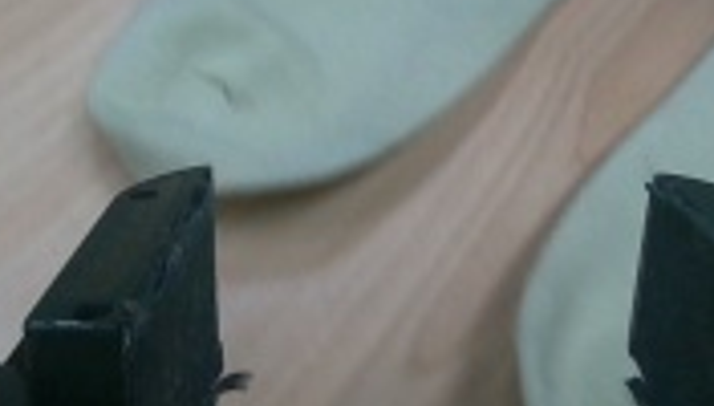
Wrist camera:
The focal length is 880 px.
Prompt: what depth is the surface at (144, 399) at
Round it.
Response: It's roughly 8 centimetres from the lens.

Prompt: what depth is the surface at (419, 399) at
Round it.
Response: It's roughly 16 centimetres from the lens.

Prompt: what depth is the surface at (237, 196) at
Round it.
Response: It's roughly 17 centimetres from the lens.

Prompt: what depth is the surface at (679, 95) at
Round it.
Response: It's roughly 19 centimetres from the lens.

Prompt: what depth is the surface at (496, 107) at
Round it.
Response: It's roughly 19 centimetres from the lens.

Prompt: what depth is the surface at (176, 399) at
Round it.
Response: It's roughly 9 centimetres from the lens.

